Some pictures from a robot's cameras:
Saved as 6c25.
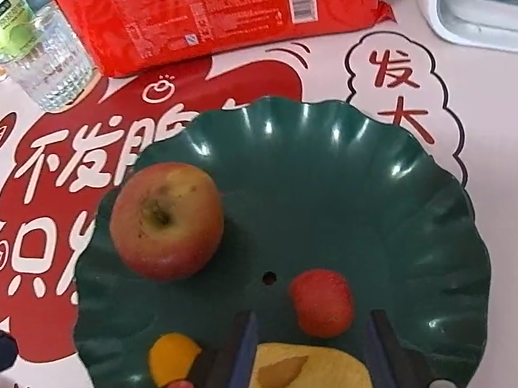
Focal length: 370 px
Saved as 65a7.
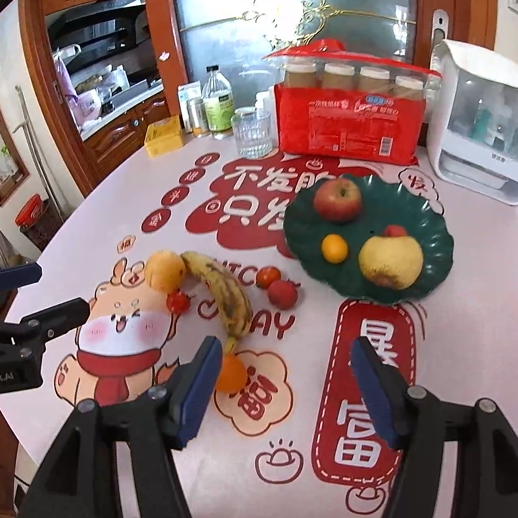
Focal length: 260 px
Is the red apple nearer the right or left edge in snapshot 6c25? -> left
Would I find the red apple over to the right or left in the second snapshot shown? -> right
